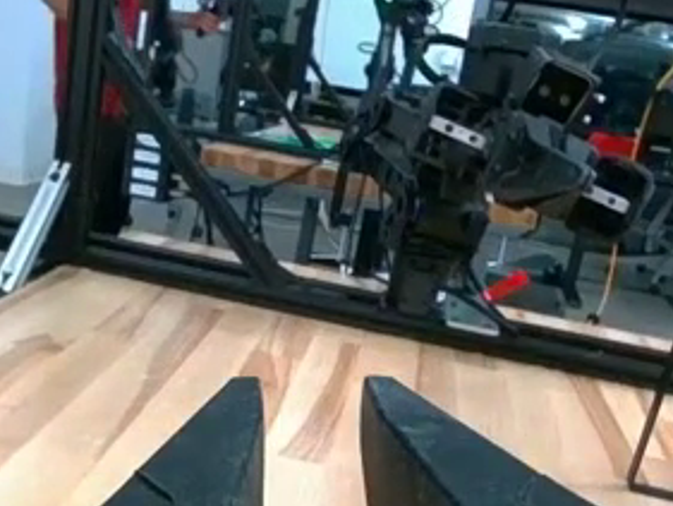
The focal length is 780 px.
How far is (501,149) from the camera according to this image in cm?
57.3

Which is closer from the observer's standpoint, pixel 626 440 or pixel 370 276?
pixel 626 440

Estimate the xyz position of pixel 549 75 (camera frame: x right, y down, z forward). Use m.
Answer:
(0.156, -0.131, 0.607)

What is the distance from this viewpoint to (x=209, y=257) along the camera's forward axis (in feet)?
2.723

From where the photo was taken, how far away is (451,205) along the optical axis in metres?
0.729

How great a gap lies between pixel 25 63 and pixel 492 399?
151.86 inches

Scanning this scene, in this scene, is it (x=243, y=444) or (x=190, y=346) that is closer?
(x=243, y=444)

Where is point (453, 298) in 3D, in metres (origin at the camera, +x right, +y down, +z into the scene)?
(0.117, 0.047, 0.813)

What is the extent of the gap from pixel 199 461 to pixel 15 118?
4320 millimetres

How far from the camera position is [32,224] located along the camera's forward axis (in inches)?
28.44

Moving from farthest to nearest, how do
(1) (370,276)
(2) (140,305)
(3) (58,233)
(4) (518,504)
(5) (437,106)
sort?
1. (1) (370,276)
2. (3) (58,233)
3. (2) (140,305)
4. (5) (437,106)
5. (4) (518,504)

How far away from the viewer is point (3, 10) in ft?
12.716

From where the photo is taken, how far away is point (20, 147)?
13.195ft

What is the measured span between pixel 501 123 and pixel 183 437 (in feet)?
1.773

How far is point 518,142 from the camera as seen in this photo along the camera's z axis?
1.863ft

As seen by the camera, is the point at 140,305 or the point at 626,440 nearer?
the point at 626,440

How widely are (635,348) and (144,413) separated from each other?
51.8cm

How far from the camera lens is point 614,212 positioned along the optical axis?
2.023 feet

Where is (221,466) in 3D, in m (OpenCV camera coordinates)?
(-0.011, 0.021, 0.075)

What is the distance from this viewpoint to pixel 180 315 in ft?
2.307

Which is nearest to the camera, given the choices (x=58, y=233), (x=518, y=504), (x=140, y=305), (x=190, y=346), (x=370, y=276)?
(x=518, y=504)

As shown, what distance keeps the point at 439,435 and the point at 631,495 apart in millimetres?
508

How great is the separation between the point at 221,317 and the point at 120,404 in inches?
8.44
